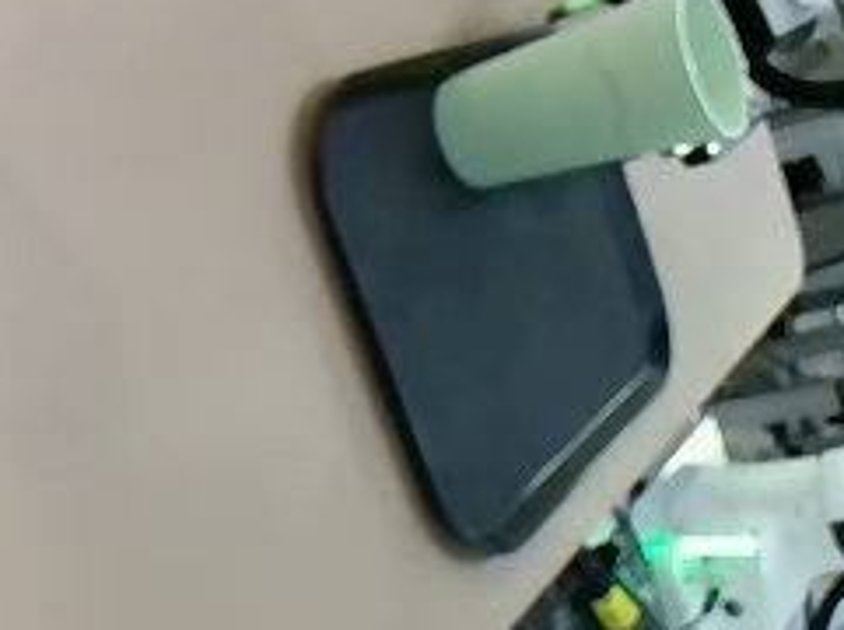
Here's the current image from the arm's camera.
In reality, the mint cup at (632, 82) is 77 millimeters wide.
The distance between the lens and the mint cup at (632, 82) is 628 millimeters.
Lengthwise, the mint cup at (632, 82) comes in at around 175 millimeters.
